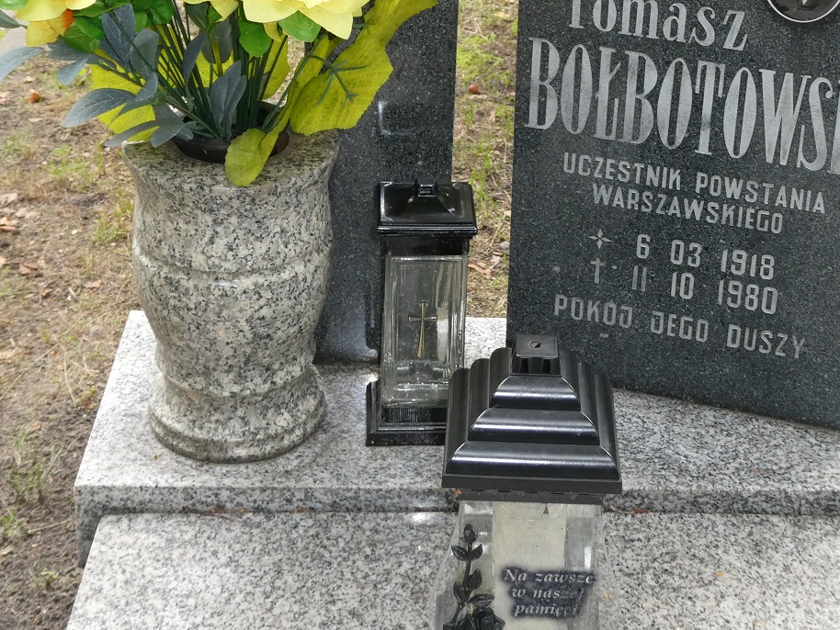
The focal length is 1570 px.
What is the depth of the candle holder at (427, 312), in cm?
157.9
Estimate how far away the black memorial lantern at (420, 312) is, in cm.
157.9
